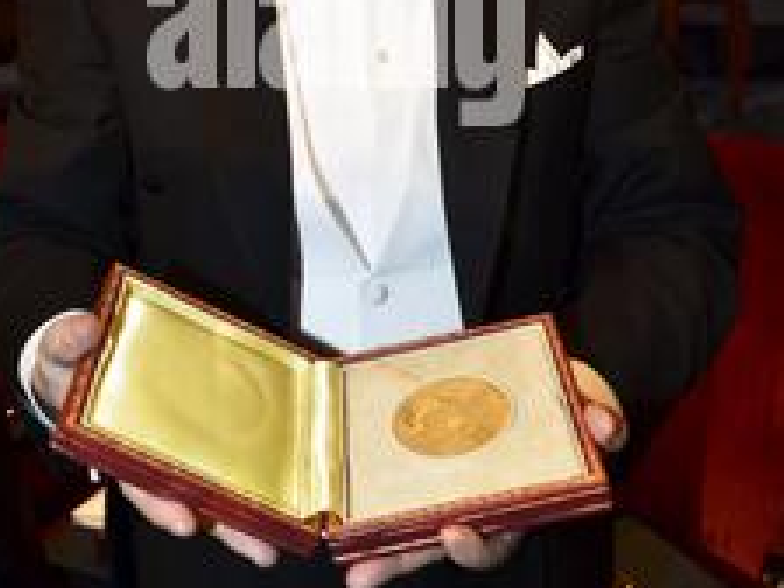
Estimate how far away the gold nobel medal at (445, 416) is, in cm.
113.2
